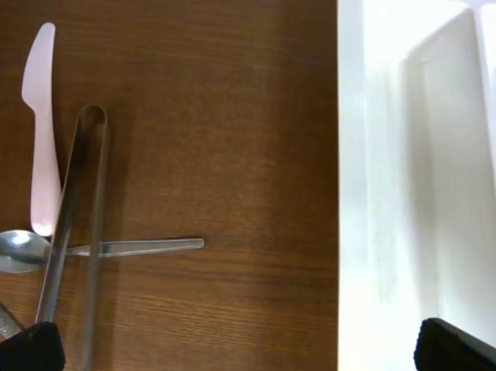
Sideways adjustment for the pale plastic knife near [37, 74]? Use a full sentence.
The lateral offset of the pale plastic knife near [37, 74] from the gripper fingertips is 157 millimetres to the left.
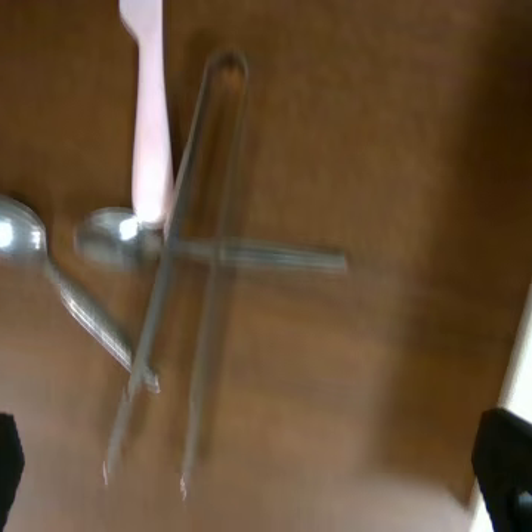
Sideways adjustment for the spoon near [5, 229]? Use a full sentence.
The lateral offset of the spoon near [5, 229] from the gripper fingertips is 121 millimetres to the left.
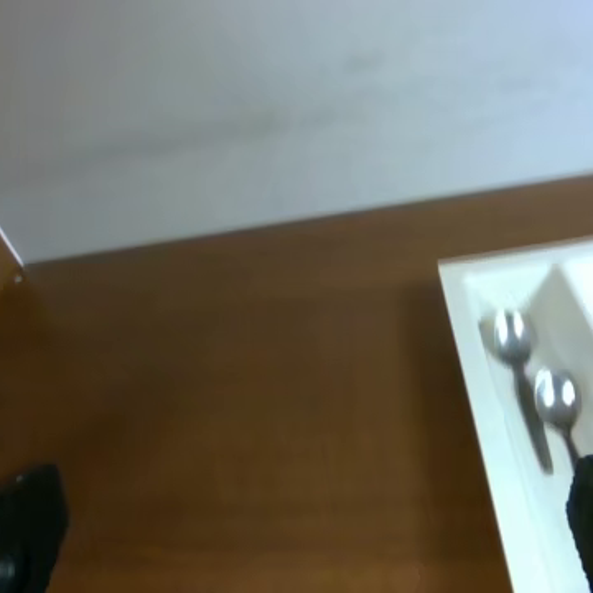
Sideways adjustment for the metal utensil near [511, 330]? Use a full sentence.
The lateral offset of the metal utensil near [511, 330] from the gripper fingertips is 150 millimetres to the right.
